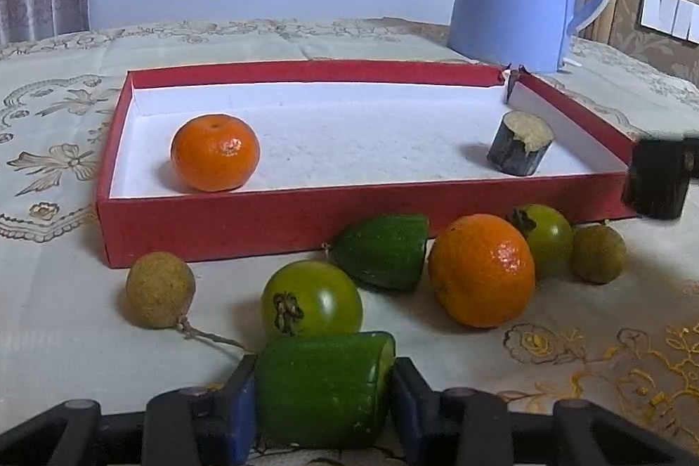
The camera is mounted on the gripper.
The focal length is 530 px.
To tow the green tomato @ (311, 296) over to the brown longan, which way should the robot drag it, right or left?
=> Left
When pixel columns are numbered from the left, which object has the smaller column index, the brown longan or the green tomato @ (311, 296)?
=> The brown longan
